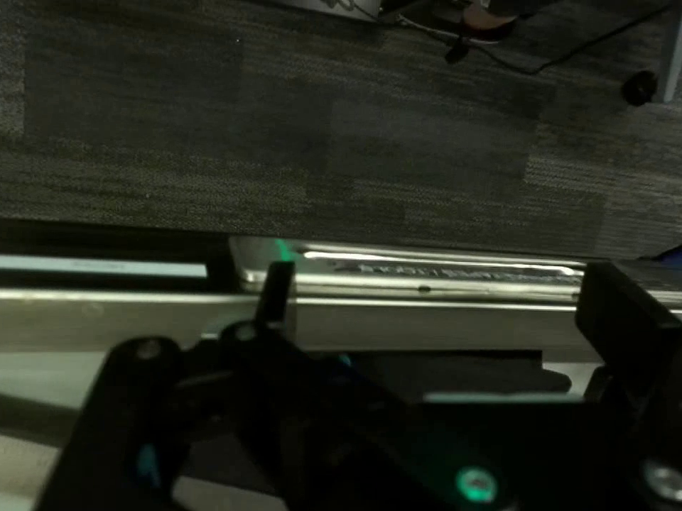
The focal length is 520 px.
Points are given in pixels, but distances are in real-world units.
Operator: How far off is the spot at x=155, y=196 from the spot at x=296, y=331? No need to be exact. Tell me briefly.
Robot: 37 in or so.
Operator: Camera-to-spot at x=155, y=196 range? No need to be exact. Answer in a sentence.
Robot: The camera is 40 in from the spot at x=155, y=196.
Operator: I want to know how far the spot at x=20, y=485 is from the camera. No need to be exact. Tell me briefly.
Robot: Around 8 in.
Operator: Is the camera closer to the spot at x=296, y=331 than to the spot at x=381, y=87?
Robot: yes
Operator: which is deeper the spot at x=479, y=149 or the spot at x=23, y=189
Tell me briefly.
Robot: The spot at x=479, y=149, by depth.
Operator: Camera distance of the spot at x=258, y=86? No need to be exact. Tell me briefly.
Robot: Maybe 40 in.
